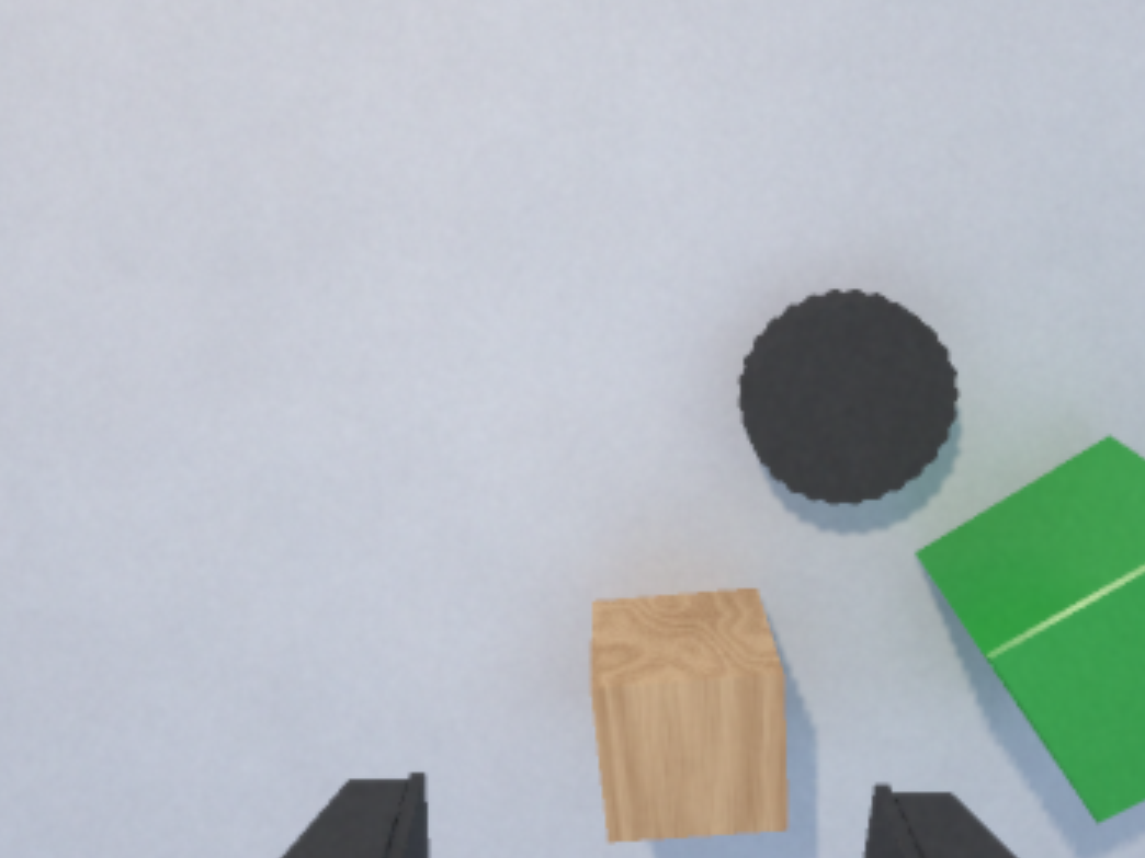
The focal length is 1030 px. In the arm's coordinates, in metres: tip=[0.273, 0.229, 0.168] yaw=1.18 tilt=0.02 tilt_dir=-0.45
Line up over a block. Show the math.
Block: pixel (689, 715)
Going straight down, the gripper lands at: (625, 489)
Gap right in the picture ≈ 0.012 m
Gap up in the picture ≈ -0.031 m
Picture right, in the arm's axes = (cos(yaw), sin(yaw)) = (cos(1.18), sin(1.18)) = (0.381, 0.925)
Picture up, in the arm's axes = (-sin(yaw), cos(yaw)) = (-0.925, 0.381)
Move = gap right × picture right + gap up × picture up = 0.012 × (0.381, 0.925) + (-0.031) × (-0.925, 0.381) = (0.033, -0.001) m
Goal = tip + move = (0.273, 0.229) + (0.033, -0.001) = (0.306, 0.228) m
Distance to move = √(0.033² + (-0.001)²) = 0.033 m
Already lined up (within 0.02 m)? 0.033 ≥ 0.02, so no
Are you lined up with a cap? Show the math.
Cap: pixel (847, 396)
Going straight down, the gripper lands at: (625, 489)
Gap right in the picture ≈ 0.040 m
Gap up in the picture ≈ 0.024 m
Picture right, in the arm's axes = (cos(yaw), sin(yaw)) = (cos(1.18), sin(1.18)) = (0.381, 0.925)
Picture up, in the arm's axes = (-sin(yaw), cos(yaw)) = (-0.925, 0.381)
Move = gap right × picture right + gap up × picture up = 0.040 × (0.381, 0.925) + 0.024 × (-0.925, 0.381) = (-0.007, 0.046) m
Goal = tip + move = (0.273, 0.229) + (-0.007, 0.046) = (0.266, 0.275) m
Distance to move = √((-0.007)² + 0.046²) = 0.047 m
Lined up (within 0.02 m)? 0.047 ≥ 0.02, so no
